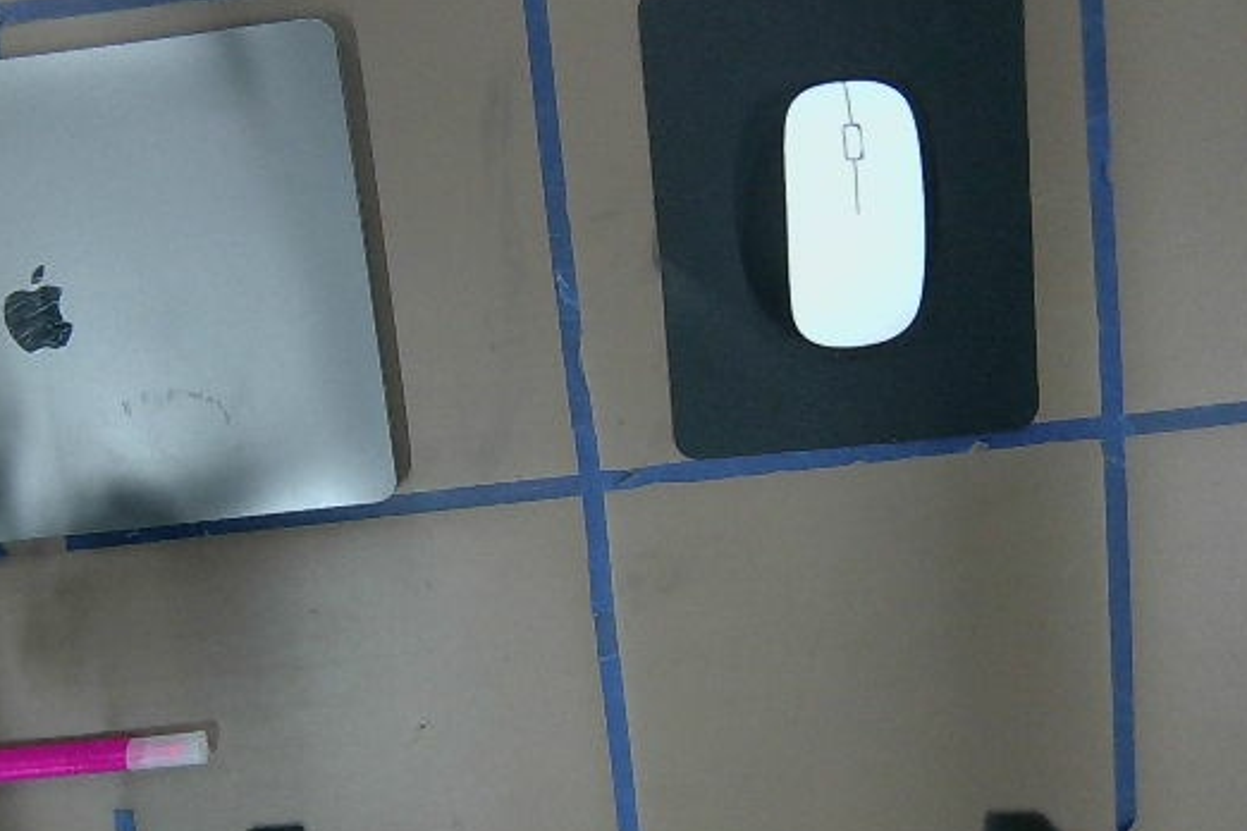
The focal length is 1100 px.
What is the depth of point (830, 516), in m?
0.515
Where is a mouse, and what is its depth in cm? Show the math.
Location: (856, 223)
Endpoints: (850, 79), (859, 347)
Size in pixels = sqrt((859 - 850)^2 + (347 - 79)^2) = 268 px
Physical size ≈ 11.4 cm
Distance = focal length * physical size / size in pixels = 1100 * 11.4 / 268 = 46.8 cm
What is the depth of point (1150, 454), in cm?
50.7
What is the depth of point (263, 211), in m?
0.493
